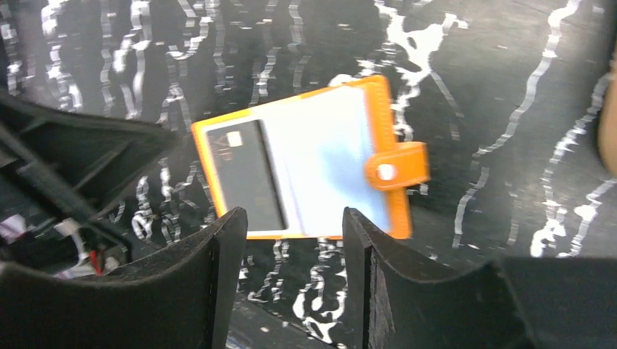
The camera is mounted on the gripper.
Prompt: Relative to the gripper, how far over to the left or right is the card holder @ (341, 165)? Report lengths in cm. A rough figure will do.
Response: right by 3

Prompt: How far must the end effector move forward until its tips are level with the card holder @ (341, 165)? Report lengths in cm. A rough figure will do. Digits only.
Response: 5

